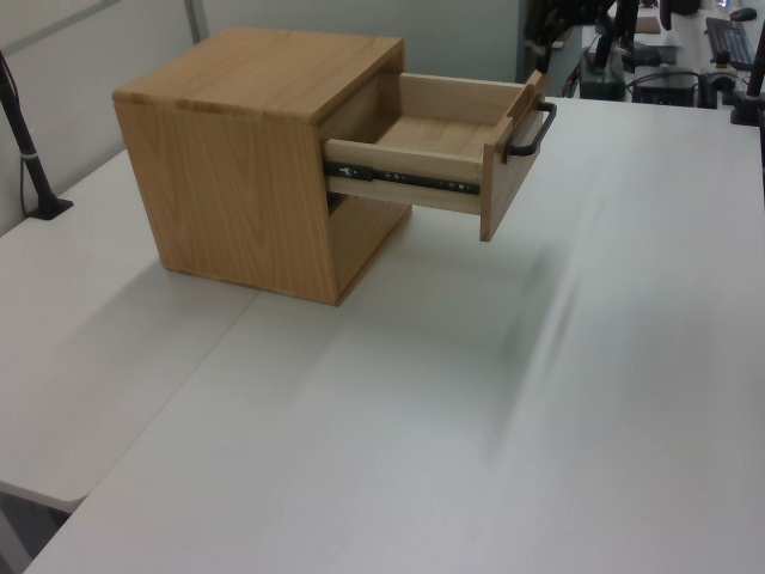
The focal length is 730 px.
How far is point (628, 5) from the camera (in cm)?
95.6
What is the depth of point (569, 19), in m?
0.935
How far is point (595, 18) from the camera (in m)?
0.954
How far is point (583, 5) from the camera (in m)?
0.926
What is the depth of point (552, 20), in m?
0.954
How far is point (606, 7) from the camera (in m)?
0.939
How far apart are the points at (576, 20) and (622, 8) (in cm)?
7.3
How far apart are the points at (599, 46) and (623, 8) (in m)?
0.056
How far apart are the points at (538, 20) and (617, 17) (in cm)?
13.4
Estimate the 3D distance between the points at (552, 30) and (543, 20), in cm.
2.5
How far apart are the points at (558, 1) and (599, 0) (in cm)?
5.6
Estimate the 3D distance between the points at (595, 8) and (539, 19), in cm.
7.9
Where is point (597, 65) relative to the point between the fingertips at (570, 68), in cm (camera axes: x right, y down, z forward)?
3.9, -0.8, 1.1
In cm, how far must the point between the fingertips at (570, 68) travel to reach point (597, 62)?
4.2
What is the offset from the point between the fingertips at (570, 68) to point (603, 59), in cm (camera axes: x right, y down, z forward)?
4.3, -1.2, -0.4
